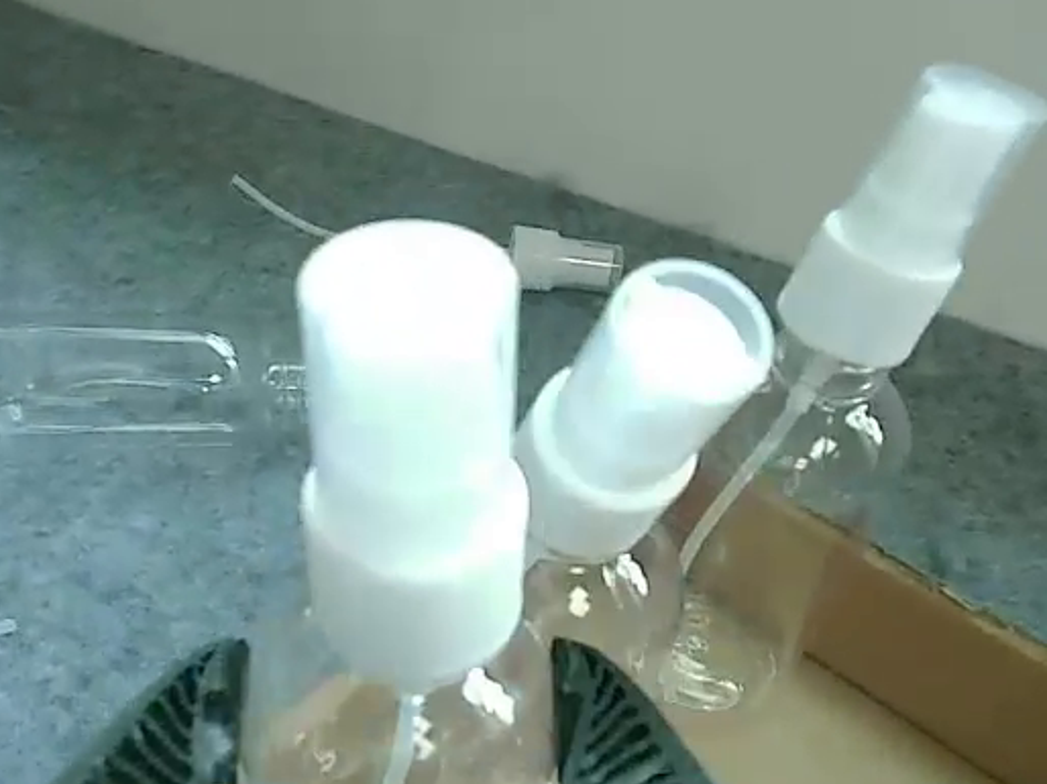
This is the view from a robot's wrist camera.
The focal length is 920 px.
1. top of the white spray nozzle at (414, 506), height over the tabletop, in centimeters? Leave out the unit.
15.7
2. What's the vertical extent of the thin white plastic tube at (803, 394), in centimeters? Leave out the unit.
10.4
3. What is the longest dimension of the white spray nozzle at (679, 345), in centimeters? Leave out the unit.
2.7
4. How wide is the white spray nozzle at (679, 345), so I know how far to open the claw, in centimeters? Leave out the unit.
1.7
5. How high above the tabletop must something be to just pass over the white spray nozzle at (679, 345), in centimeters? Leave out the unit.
14.5
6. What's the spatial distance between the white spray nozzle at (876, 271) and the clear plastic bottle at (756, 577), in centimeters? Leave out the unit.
7.4
